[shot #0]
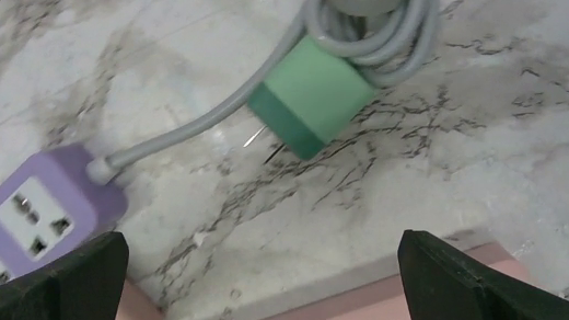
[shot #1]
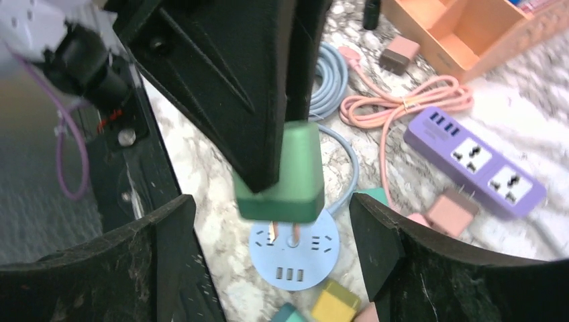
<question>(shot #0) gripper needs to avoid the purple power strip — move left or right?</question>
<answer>right</answer>
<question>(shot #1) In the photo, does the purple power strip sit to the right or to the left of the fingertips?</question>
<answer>right</answer>
